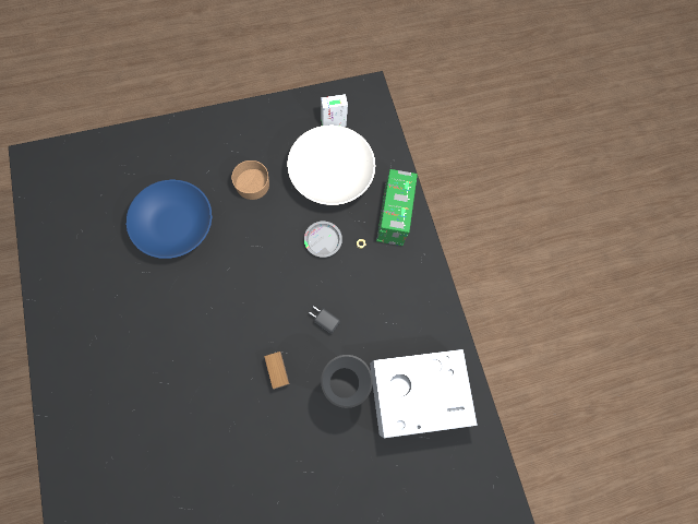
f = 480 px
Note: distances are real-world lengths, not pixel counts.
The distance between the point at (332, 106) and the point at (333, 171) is 12.5 cm.
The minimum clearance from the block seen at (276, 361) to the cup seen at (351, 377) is 6.5 cm.
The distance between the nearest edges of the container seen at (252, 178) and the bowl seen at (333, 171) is 4.3 cm.
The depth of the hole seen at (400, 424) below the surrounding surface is 0.6 cm.
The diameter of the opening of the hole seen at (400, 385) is 3.7 cm.
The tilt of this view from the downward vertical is 16°.
